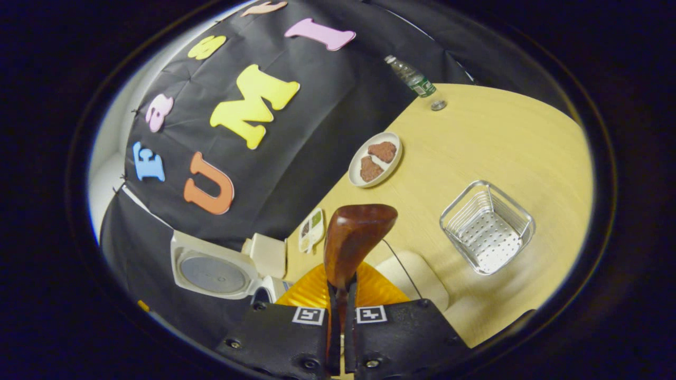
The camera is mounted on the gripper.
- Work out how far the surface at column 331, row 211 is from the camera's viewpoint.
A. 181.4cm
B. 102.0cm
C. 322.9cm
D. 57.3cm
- D
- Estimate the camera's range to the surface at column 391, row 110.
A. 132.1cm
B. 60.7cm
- B
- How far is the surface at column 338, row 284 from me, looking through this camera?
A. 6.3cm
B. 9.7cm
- B
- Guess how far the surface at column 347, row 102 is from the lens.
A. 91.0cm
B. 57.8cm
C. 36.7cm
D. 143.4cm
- B
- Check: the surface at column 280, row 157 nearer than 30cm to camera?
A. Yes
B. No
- B
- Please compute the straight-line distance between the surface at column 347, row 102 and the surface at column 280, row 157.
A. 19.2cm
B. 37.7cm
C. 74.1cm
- B
